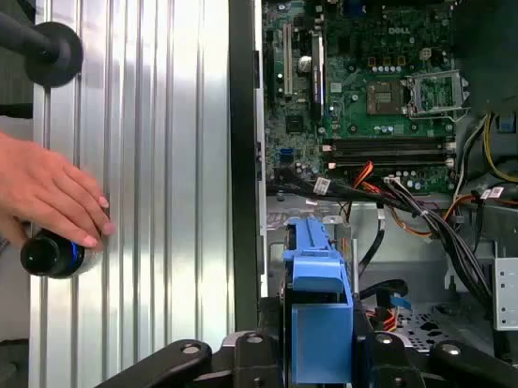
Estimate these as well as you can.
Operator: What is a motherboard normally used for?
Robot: It connects a computer's parts so they can work together.
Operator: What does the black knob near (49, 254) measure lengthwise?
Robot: 6.5 cm
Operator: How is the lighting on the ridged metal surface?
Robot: It is bright, with light reflecting off the metal ridges.
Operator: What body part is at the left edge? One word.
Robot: Hand
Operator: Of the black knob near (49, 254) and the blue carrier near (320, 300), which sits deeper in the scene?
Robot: the black knob
